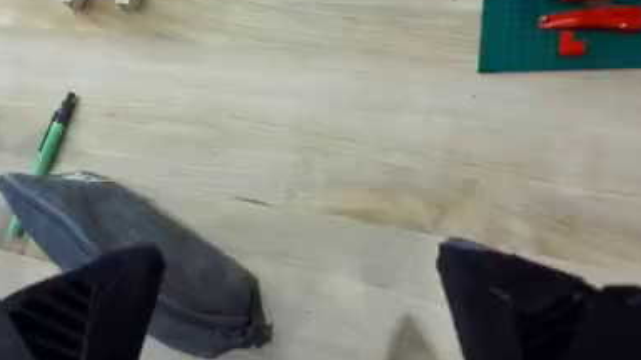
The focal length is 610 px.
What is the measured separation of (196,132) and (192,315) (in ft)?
0.586

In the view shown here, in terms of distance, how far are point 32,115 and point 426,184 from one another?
1.296ft

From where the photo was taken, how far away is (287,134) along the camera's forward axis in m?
0.504

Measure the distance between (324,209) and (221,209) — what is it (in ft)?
0.292

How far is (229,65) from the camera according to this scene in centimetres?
54.4

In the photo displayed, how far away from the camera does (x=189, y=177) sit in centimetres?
51.9

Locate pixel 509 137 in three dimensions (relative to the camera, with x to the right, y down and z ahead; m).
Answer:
(0.136, -0.030, 0.448)

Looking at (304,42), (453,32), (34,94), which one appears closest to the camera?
(453,32)

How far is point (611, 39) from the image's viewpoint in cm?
44.6

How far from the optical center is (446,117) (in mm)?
468

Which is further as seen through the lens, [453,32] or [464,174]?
[453,32]

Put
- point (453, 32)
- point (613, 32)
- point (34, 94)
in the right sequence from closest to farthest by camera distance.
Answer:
point (613, 32), point (453, 32), point (34, 94)

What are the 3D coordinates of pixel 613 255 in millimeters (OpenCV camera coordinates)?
(190, 50, 402)

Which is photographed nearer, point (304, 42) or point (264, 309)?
point (264, 309)

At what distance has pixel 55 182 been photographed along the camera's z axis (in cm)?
45.7

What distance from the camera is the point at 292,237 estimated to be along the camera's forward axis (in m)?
0.473

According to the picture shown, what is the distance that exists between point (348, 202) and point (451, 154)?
8.5cm

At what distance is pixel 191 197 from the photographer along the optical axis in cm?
51.1

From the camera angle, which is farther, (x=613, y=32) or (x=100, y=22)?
(x=100, y=22)

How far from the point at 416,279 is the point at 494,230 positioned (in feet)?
0.210

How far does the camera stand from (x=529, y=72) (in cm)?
46.0

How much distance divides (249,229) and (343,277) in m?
0.088

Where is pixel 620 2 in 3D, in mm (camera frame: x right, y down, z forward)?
(212, -126, 449)
